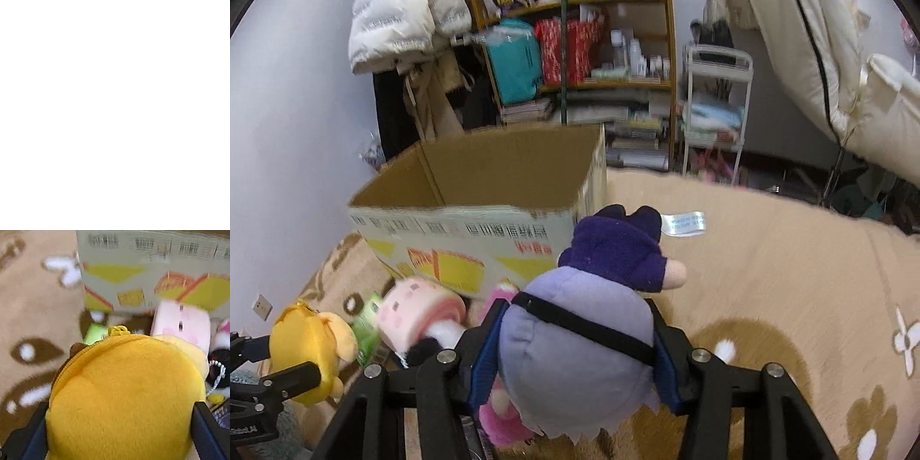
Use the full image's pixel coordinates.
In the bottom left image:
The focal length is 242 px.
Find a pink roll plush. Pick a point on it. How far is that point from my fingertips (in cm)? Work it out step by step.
Where the fingertips would meet: at (121, 406), depth: about 13.1 cm
Pink roll plush: at (180, 322), depth: about 20.9 cm
Forward = object depth - fingertip depth = 20.9 - 13.1 = 7.8 cm
Right of the fingertips: about 5.2 cm
Down from the fingertips: about -5.3 cm
Straight-line distance = sqrt(forward^2 + right^2 + down^2) = sqrt(7.8^2 + 5.2^2 + (-5.3)^2) = 10.8 cm
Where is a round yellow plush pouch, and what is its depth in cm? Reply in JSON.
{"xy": [126, 409], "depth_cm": 10.1}
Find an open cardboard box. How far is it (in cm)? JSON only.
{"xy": [188, 264], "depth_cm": 20.6}
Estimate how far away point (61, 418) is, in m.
0.10
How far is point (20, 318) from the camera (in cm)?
27.6
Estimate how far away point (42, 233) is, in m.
0.39
